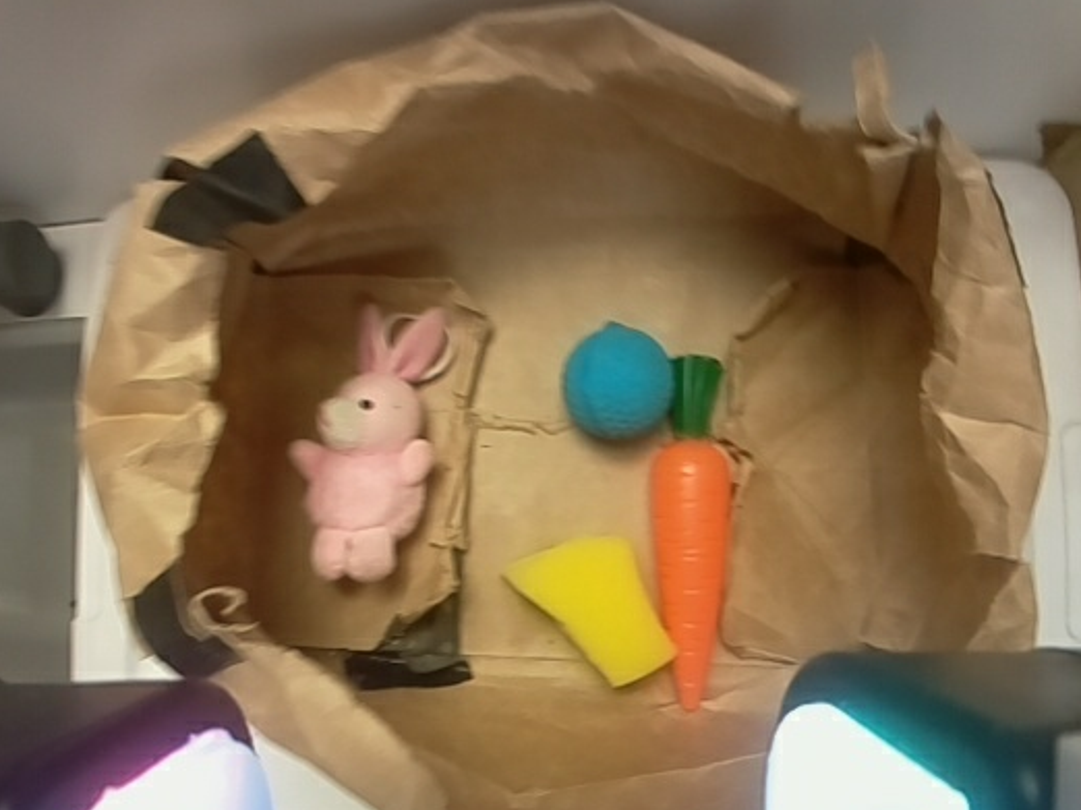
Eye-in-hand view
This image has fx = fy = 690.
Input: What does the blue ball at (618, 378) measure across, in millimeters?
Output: For the blue ball at (618, 378), the width is 38 mm.
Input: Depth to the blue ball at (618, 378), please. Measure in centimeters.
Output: Relative to the camera, the blue ball at (618, 378) sits at a depth of 23.1 cm.
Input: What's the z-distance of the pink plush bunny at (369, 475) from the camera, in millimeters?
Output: Relative to the camera, the pink plush bunny at (369, 475) sits at a depth of 241 mm.
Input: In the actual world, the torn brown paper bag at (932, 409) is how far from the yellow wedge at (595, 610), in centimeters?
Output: The torn brown paper bag at (932, 409) and the yellow wedge at (595, 610) are 12.0 cm apart.
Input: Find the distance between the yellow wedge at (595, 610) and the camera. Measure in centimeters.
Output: From the viewpoint of this photo, the yellow wedge at (595, 610) is 23.6 cm away.
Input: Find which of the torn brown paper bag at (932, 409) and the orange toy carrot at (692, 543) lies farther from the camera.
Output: In terms of distance to the camera, between the torn brown paper bag at (932, 409) and the orange toy carrot at (692, 543) the larger belongs to the orange toy carrot.
